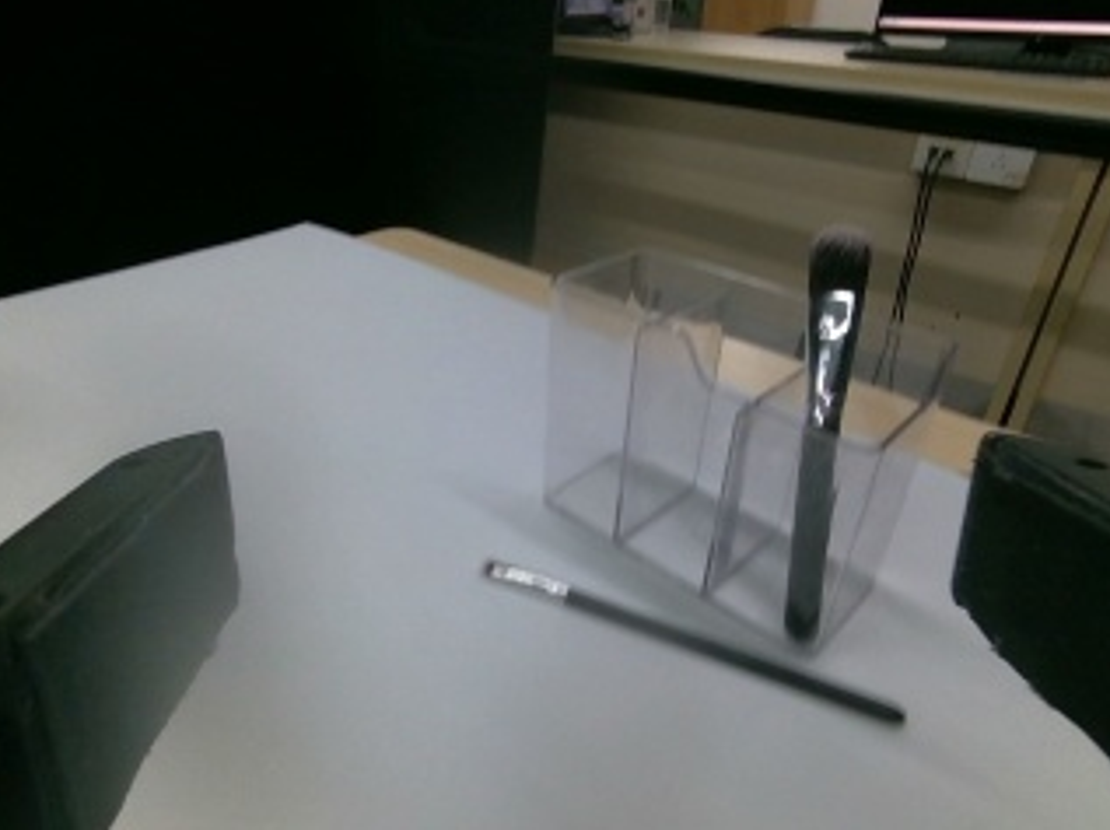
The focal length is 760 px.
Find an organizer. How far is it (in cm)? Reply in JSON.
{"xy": [677, 436], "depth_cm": 25.9}
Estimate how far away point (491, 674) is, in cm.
24.8
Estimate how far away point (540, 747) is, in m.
0.226
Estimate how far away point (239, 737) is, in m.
0.226
